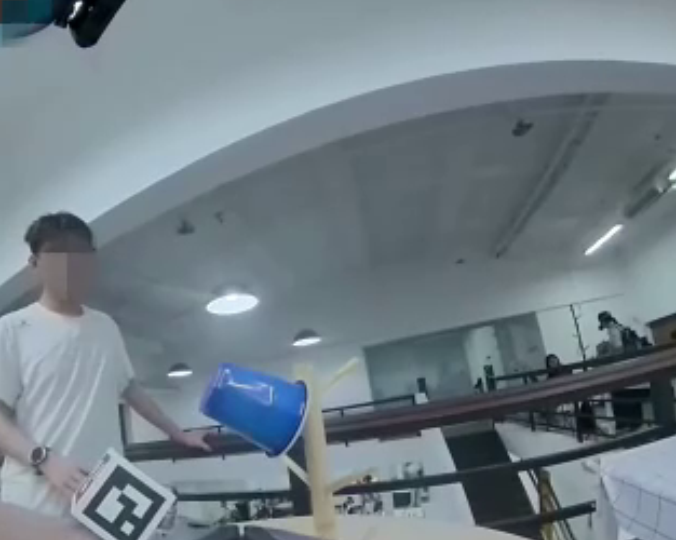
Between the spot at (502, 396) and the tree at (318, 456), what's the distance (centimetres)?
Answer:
Roughly 87 centimetres.
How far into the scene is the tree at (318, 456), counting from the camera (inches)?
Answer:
Roughly 10 inches.
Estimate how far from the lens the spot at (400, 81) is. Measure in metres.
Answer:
Roughly 1.33 metres.
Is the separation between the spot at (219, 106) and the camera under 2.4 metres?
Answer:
Yes.
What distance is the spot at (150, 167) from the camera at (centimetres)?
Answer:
Roughly 145 centimetres.
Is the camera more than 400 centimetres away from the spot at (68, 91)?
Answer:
No.
